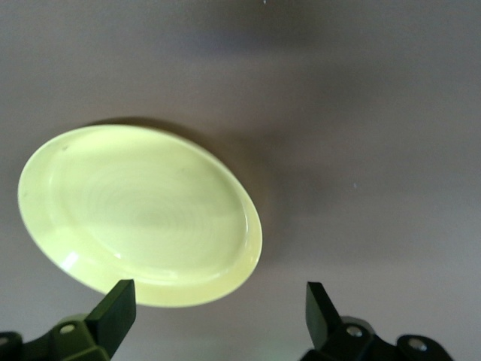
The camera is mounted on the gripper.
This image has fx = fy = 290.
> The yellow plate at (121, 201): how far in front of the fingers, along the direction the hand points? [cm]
7.1
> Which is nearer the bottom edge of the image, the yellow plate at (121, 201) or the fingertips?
the fingertips
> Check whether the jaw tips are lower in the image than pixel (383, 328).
no
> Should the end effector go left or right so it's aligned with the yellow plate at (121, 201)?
left
